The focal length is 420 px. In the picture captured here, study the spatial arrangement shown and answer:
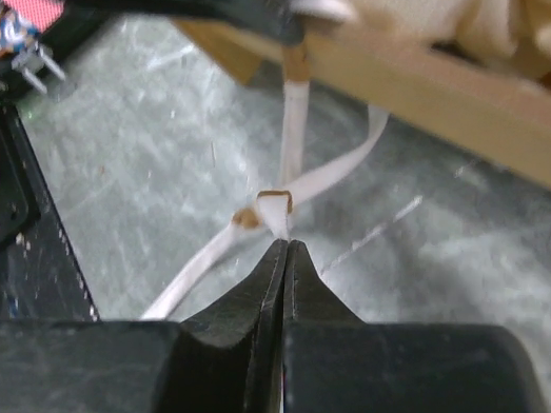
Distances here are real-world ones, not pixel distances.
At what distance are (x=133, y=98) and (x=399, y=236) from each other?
215 mm

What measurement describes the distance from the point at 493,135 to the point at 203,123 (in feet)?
0.629

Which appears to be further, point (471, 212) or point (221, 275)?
point (221, 275)

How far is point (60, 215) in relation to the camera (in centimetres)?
31.7

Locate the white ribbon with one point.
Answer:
(296, 130)

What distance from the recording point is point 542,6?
11.6 cm

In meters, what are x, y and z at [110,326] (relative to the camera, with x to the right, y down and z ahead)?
(-0.014, 0.010, 0.035)

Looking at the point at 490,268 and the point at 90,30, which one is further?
the point at 90,30

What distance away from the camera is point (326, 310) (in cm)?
8.6

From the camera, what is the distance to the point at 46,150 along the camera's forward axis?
1.103ft

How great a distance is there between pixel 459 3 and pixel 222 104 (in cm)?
17.8

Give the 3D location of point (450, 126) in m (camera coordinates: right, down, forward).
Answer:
(0.065, -0.030, 0.149)

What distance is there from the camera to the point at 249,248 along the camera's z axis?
0.250m

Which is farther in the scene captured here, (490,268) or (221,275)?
(221,275)

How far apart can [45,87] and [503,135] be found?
33.4 centimetres

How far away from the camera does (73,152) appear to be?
1.062 ft

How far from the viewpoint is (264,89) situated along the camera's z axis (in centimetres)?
26.5

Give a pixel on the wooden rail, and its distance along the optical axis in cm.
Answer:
[466, 93], 12.0 cm

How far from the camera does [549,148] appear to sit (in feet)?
0.388
